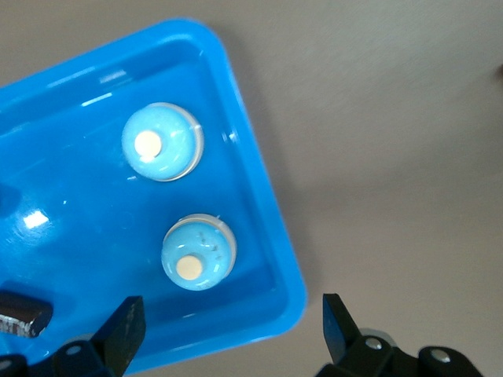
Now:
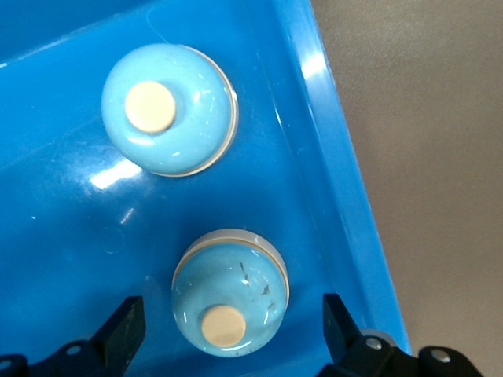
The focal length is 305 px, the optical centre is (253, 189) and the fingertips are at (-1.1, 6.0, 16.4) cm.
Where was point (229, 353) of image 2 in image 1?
[195, 287]
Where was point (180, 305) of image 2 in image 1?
[165, 257]
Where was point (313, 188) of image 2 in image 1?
[247, 188]
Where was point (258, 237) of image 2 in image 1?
[215, 218]
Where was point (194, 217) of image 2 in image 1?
[177, 206]
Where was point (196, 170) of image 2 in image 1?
[176, 177]
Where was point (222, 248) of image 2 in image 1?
[190, 224]
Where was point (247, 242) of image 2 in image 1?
[207, 221]
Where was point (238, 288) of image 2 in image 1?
[198, 247]
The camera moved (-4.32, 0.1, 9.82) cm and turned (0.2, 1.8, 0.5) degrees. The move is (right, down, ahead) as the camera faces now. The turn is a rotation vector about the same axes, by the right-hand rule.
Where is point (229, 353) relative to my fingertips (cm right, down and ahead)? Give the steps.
Match in image 1: (195, 287)
Lens distortion: small
With the camera's turn undone = (195, 287) rotated by (-0.2, -1.8, -0.5) degrees = (186, 289)
Disparity in y = 289 − 353 = -64 px
Pixels from centre = 289 − 189 = 100 px
Depth = (focal length × move down − pixels from centre × move ahead) ÷ disparity = (305 × 0.1 − 100 × 9.82) ÷ (-64) = (30.5 − 982) ÷ (-64) = -951.5 ÷ (-64) = 14.9 cm
Right of the camera = (x − centre x) × depth ÷ focal length = (229 − 253) × 14.9 ÷ 305 = -1.2 cm
Down from the camera = (y − centre y) × depth ÷ focal length = (353 − 189) × 14.9 ÷ 305 = 8.0 cm
From the fingertips = (right, down, depth) − fingertips = (-1.2, 8.0, 14.9) − (-1.1, 6.0, 16.4) = (-0.1, 2.0, -1.5) cm
Between the fingers? no
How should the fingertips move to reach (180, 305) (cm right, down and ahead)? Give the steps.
Match in image 1: (165, 257)
Lens distortion: small
With the camera's turn undone = (165, 257) rotated by (-0.2, -1.8, -0.5) degrees = (155, 260)
Disparity in y = 260 − 305 = -45 px
Pixels from centre = 260 − 189 = 71 px
Depth = (focal length × move down − pixels from centre × move ahead) ÷ disparity = (305 × 0.1 − 71 × 9.82) ÷ (-45) = (30.5 − 697.22) ÷ (-45) = -666.72 ÷ (-45) = 14.8 cm
Right of the camera = (x − centre x) × depth ÷ focal length = (180 − 253) × 14.8 ÷ 305 = -3.5 cm
Down from the camera = (y − centre y) × depth ÷ focal length = (305 − 189) × 14.8 ÷ 305 = 5.6 cm
From the fingertips = (right, down, depth) − fingertips = (-3.5, 5.6, 14.8) − (-1.1, 6.0, 16.4) = (-2.4, -0.4, -1.6) cm
Between the fingers? maybe
